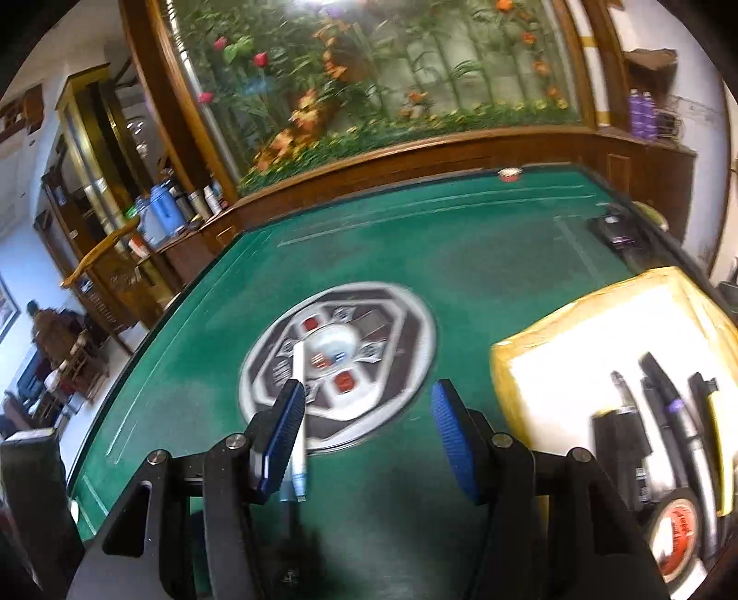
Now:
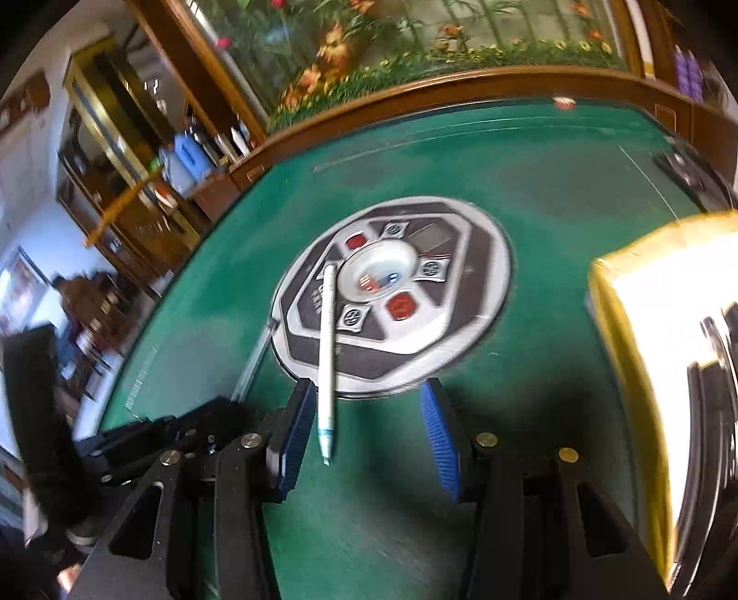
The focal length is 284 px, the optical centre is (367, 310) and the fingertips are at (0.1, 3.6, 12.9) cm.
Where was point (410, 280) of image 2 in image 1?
[352, 360]
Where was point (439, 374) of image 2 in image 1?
[371, 435]
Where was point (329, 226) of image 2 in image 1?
[289, 307]
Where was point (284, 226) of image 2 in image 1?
[251, 300]
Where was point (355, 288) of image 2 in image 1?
[309, 365]
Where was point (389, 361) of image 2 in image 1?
[333, 426]
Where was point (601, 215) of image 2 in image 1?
[522, 292]
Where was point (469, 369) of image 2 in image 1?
[394, 431]
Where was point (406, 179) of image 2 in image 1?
[357, 263]
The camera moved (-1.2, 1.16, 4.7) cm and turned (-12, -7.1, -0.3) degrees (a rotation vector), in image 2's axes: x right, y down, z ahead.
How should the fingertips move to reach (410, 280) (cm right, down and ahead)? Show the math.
Match in image 1: (352, 360)
Lens distortion: small
Without the rotation = (352, 360) rotated by (12, 7.1, 0.3) degrees = (387, 300)
Parallax in x = 387 - 410 = -23 px
Pixels from centre = 387 - 367 = 20 px
Depth = (focal length * move right - pixels from centre * move ahead) / parallax = (284 * (-1.2) - 20 * 4.7) / (-23) = (-340.8 - 94) / (-23) = -434.8 / (-23) = 18.9 cm
Right of the camera = (x - centre x) * depth / focal length = (410 - 367) * 18.9 / 284 = 2.9 cm
Down from the camera = (y - centre y) * depth / focal length = (280 - 310) * 18.9 / 284 = -2.0 cm
Offset = (right, down, depth) - fingertips = (2.9, -2.0, 18.9) - (0.1, 3.6, 12.9) = (2.8, -5.6, 6.0) cm
Between the fingers? no
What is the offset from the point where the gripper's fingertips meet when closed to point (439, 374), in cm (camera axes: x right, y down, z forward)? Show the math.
Match in image 1: (371, 435)
Lens distortion: too large to triangulate
Estimated depth ≈ 14.0 cm
Right of the camera ≈ 3.7 cm
Down from the camera ≈ 3.2 cm
Offset = (right, down, depth) - fingertips = (3.7, 3.2, 14.0) - (0.1, 3.6, 12.9) = (3.6, -0.4, 1.1) cm
Between the fingers? maybe
